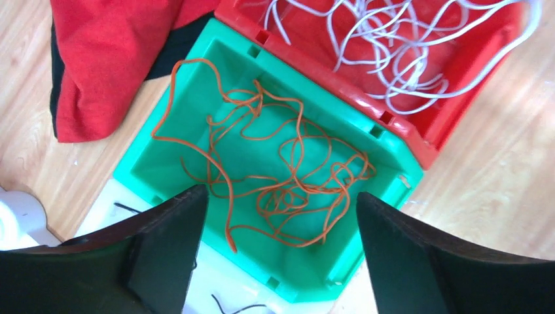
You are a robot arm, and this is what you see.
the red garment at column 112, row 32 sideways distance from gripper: 133mm left
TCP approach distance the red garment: 130mm
